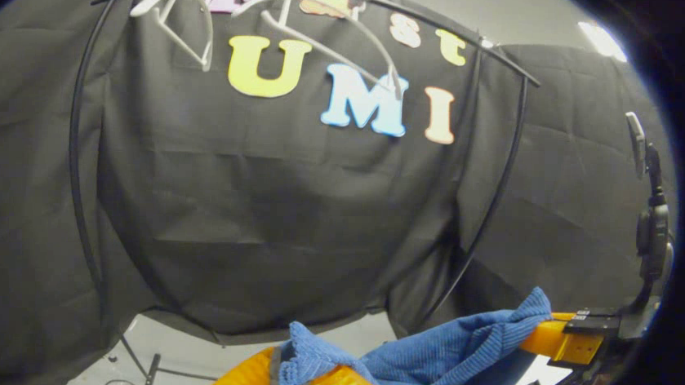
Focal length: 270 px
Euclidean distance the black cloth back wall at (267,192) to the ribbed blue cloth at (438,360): 33 in
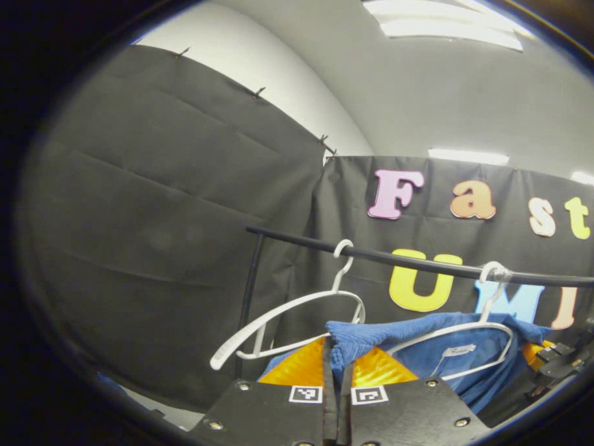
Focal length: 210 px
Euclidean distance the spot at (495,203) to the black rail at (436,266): 35 in
